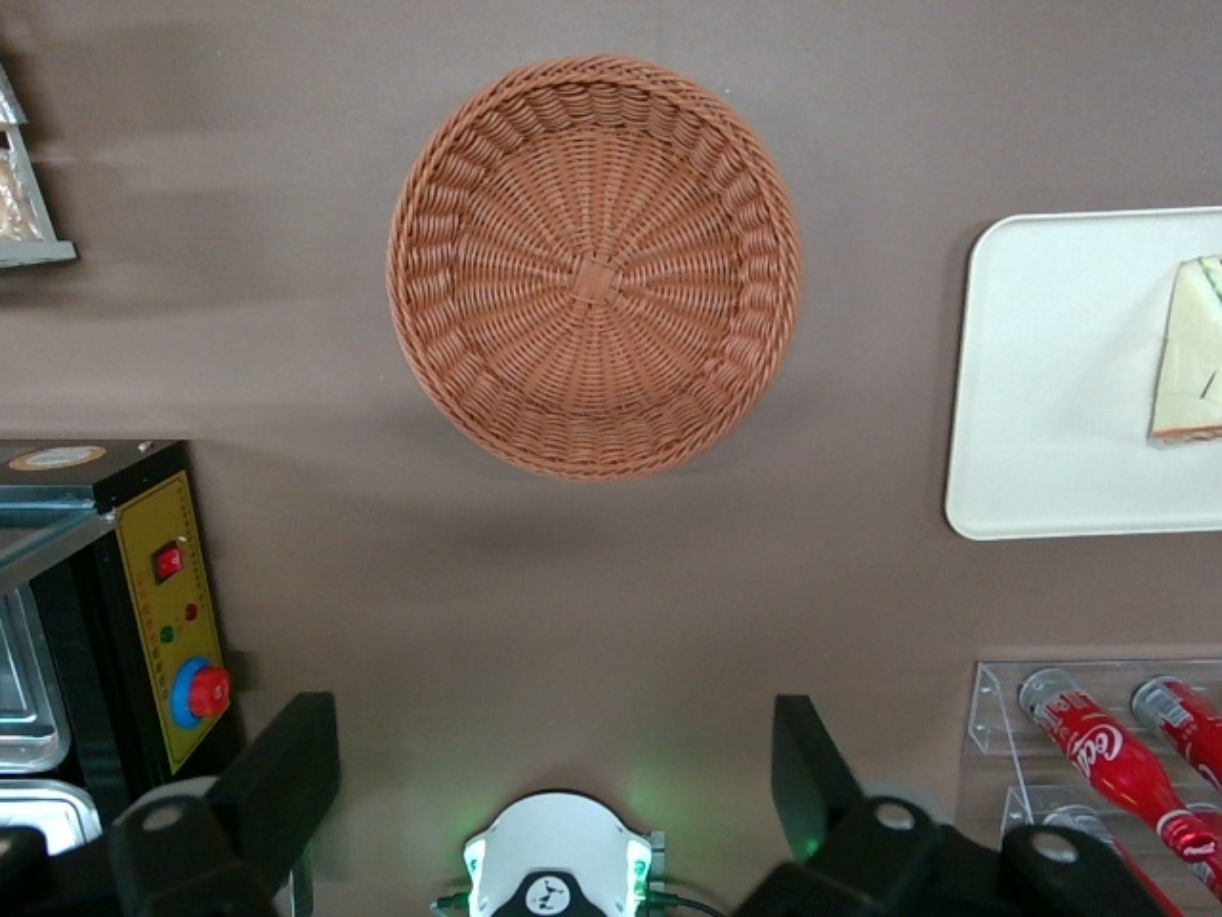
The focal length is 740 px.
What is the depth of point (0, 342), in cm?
59.3
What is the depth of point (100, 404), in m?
0.608
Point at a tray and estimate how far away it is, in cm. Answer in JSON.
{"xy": [1051, 384], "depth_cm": 59.9}
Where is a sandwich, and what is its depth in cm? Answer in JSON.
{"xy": [1188, 356], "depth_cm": 57.4}
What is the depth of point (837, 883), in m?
0.084
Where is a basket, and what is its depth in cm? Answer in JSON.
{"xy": [592, 262], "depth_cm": 56.0}
